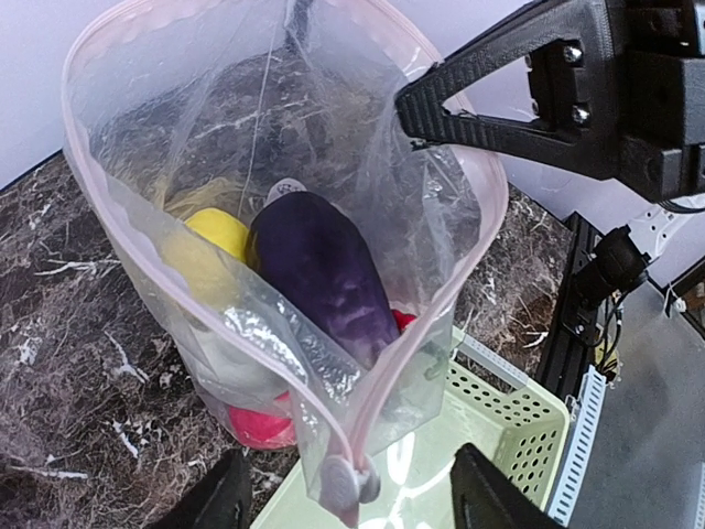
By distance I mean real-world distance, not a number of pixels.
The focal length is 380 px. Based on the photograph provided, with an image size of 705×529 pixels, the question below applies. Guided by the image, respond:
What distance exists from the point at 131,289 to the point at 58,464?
0.645 feet

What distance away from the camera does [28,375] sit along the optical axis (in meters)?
0.27

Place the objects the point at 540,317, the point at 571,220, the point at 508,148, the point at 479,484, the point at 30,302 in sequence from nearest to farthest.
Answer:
the point at 479,484, the point at 508,148, the point at 30,302, the point at 540,317, the point at 571,220

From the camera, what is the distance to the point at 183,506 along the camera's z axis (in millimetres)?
62

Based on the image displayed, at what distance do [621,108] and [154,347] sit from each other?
0.39 metres

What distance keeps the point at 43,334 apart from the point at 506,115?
0.79m

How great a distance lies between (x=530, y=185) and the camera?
691mm

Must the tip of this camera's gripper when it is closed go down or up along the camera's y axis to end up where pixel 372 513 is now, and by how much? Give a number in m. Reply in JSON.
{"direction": "down", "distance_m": 0.169}

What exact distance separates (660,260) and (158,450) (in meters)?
0.91

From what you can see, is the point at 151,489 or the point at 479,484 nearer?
the point at 479,484

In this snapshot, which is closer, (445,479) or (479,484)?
(479,484)

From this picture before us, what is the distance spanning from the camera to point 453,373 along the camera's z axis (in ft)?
1.17

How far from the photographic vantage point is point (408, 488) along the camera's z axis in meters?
0.31

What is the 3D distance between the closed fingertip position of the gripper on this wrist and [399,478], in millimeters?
273

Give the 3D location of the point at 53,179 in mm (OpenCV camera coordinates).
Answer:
(-396, -119, 402)

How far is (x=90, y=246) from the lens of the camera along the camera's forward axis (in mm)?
369

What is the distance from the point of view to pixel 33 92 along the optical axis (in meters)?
0.35

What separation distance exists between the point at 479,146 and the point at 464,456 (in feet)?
0.33

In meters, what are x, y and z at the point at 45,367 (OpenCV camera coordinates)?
(-0.294, 0.100, 0.284)

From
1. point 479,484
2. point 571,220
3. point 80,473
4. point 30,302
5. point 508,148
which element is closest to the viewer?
point 479,484

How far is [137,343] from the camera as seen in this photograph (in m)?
0.33

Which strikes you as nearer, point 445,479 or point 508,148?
point 508,148

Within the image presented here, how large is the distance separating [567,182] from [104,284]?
780 mm

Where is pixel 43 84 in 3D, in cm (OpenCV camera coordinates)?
(-41.2, -25.0, 36.3)

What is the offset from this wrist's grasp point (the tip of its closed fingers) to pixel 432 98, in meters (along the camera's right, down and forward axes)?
(0.028, -0.110, 0.025)

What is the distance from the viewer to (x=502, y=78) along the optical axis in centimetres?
59.1

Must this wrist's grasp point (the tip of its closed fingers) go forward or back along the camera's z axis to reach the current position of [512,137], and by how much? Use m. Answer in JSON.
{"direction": "forward", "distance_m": 0.023}
